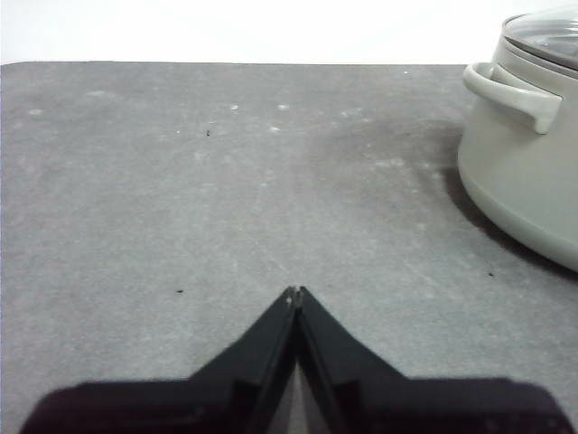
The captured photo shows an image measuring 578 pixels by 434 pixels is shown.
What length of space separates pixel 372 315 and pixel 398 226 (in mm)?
101

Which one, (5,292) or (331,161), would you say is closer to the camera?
(5,292)

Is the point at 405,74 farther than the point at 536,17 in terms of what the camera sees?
Yes

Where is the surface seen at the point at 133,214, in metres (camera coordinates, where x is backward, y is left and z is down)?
(-0.338, 0.134, -0.002)

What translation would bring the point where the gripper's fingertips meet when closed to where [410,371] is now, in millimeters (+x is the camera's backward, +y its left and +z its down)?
(-98, -64, 59)

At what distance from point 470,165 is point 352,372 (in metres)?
0.298

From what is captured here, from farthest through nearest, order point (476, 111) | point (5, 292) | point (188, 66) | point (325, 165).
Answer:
point (188, 66) > point (325, 165) > point (476, 111) > point (5, 292)

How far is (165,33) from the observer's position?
0.670m

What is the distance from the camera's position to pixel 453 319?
10.29 inches

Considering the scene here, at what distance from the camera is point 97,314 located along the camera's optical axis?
255 mm

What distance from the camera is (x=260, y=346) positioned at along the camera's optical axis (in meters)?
0.091

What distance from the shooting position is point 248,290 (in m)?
0.275

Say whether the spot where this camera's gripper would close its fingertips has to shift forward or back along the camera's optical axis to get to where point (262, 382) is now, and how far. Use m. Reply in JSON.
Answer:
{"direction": "back", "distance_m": 0.056}

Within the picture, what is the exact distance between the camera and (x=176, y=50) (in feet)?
2.250

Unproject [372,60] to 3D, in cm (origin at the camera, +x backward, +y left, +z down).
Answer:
(-72.3, -13.5, -27.6)

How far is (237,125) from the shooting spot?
0.490 meters

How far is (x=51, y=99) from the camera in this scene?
0.538 m

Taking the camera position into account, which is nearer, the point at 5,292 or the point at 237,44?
the point at 5,292

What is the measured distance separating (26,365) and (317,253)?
0.191 metres

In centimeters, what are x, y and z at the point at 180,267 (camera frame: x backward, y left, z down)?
(-29.0, 8.2, 3.5)

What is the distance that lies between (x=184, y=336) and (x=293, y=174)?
20.3 cm

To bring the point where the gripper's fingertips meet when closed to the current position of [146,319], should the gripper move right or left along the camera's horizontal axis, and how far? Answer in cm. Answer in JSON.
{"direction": "left", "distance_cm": 9.1}

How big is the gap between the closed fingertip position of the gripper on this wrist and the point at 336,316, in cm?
13.5

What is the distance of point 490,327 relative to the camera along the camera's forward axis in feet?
0.842

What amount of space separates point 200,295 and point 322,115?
327 mm

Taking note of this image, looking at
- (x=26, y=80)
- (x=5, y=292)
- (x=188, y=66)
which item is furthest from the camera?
(x=188, y=66)

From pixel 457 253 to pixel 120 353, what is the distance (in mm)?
241
